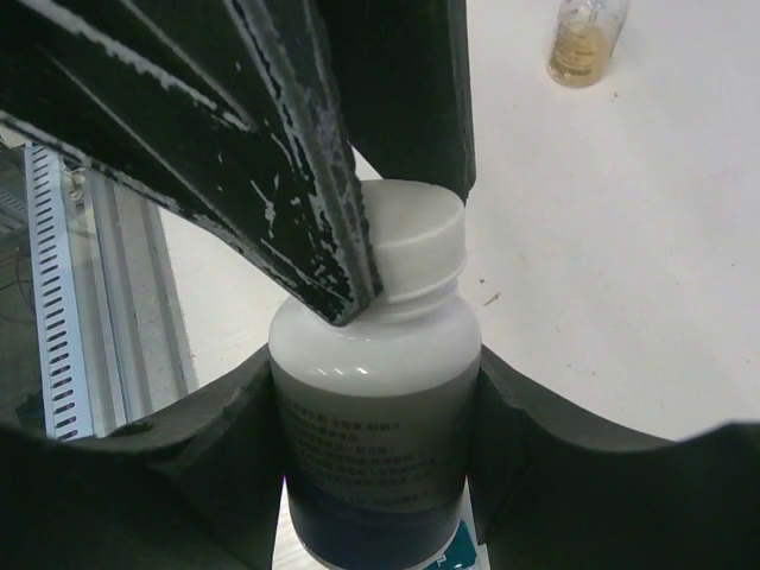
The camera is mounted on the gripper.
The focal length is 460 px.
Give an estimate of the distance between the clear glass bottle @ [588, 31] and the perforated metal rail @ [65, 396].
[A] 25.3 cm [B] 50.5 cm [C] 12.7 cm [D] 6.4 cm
B
